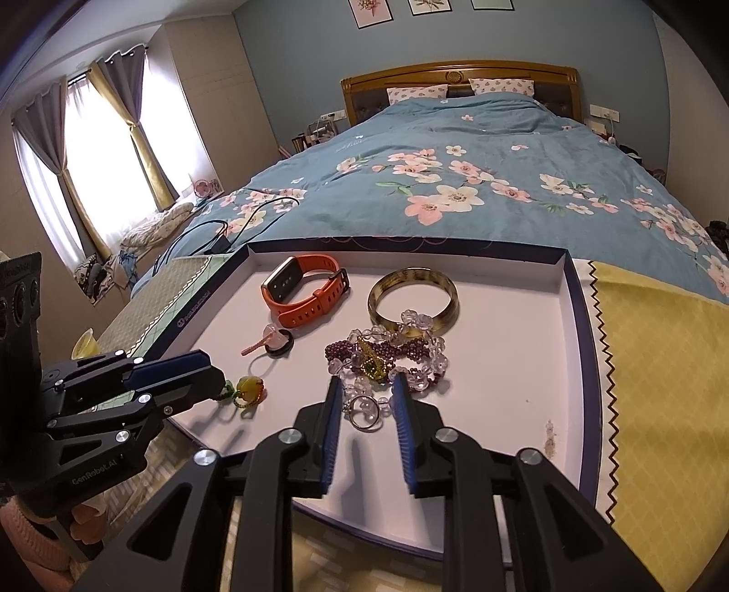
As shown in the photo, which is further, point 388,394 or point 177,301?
point 177,301

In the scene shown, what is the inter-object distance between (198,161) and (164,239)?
826mm

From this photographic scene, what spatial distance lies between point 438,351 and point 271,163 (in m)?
2.920

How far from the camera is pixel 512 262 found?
178 mm

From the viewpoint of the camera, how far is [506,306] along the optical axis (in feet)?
0.566

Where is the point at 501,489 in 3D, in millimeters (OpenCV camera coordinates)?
(39, 50, 63)

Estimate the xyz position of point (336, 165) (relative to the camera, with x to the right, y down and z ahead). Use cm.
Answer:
(-9.8, -48.7, 81.6)

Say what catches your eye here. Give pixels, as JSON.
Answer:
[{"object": "silver ring", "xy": [367, 417]}]

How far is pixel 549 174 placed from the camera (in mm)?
557

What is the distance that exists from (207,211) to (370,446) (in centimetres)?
110.7

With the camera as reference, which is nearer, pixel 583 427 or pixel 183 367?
pixel 583 427

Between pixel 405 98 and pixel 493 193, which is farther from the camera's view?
pixel 405 98

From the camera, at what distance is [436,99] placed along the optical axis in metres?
1.377

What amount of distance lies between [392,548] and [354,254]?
0.208 meters

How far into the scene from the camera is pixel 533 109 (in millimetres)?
1042

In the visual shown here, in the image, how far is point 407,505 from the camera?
4.14 inches

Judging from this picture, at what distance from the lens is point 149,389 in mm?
109

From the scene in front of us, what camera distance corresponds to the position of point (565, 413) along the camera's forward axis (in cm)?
11.2
